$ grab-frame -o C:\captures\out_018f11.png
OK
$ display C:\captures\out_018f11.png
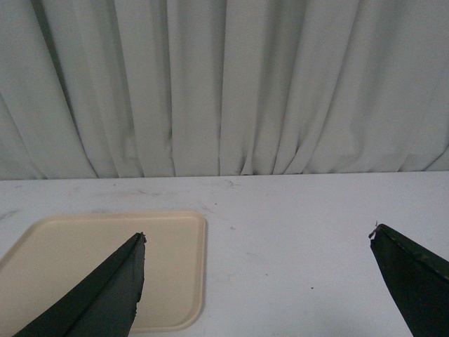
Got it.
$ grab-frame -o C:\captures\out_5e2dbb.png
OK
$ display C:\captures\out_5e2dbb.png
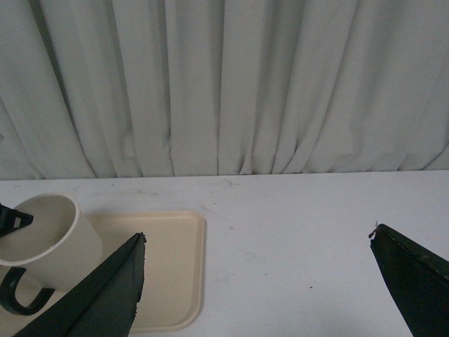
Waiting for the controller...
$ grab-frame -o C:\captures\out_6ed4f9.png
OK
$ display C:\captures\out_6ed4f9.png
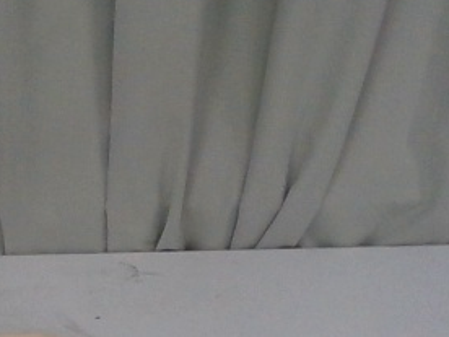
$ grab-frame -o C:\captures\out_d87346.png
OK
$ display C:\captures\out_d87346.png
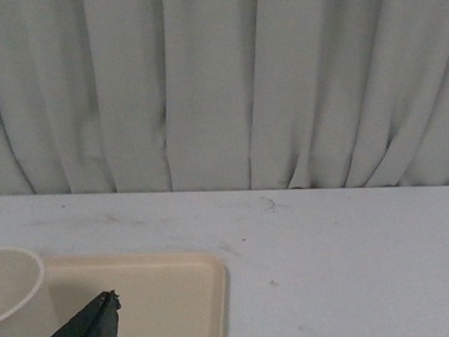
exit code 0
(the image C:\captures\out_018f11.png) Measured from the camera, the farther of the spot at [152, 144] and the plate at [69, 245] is the spot at [152, 144].
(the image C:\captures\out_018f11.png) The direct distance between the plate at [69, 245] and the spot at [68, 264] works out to 43 millimetres.
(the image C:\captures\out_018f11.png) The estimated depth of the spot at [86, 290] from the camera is 71 millimetres.
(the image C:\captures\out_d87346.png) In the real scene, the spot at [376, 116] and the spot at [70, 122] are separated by 343 millimetres, point to point.
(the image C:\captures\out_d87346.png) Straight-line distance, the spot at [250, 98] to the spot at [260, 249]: 166 millimetres.
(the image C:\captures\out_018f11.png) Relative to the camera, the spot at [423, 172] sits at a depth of 647 millimetres.
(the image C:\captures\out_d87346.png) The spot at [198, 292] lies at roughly 475 millimetres from the camera.
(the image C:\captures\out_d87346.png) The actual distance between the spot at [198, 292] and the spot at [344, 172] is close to 251 millimetres.
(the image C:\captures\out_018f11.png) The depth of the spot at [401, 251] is 83 millimetres.
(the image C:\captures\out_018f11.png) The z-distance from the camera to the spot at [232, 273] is 405 millimetres.
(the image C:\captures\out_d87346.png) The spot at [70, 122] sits 570 millimetres from the camera.
